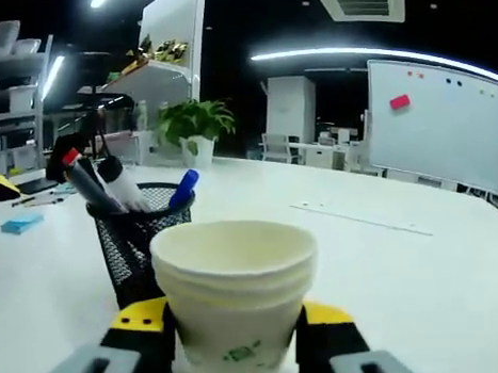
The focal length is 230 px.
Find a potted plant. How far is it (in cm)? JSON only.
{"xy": [191, 125], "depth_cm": 86.6}
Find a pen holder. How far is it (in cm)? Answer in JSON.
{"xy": [125, 233], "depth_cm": 13.0}
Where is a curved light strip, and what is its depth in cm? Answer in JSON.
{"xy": [404, 54], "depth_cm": 236.7}
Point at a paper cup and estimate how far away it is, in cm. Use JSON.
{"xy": [234, 278], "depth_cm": 6.1}
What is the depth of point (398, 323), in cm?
13.5
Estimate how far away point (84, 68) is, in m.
0.853
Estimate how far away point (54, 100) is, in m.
4.004
